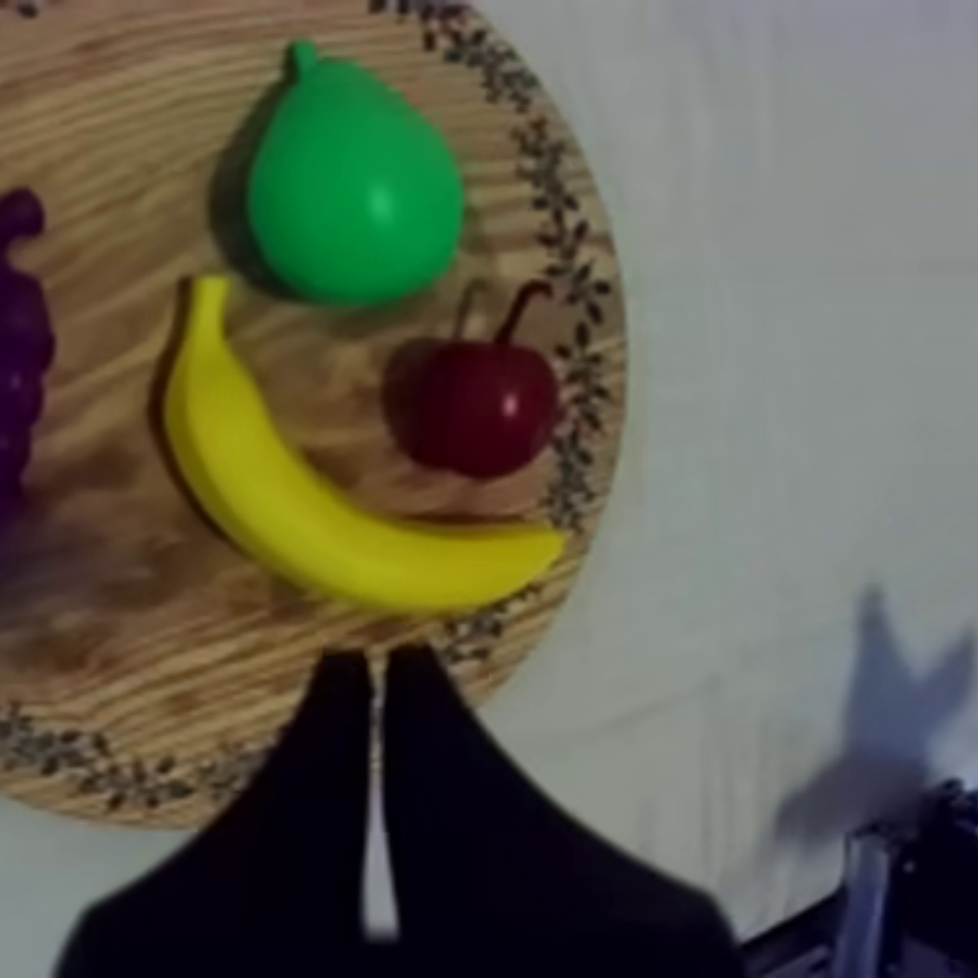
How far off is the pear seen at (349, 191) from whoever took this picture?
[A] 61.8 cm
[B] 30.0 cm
B

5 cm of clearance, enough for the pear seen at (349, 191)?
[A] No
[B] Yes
A

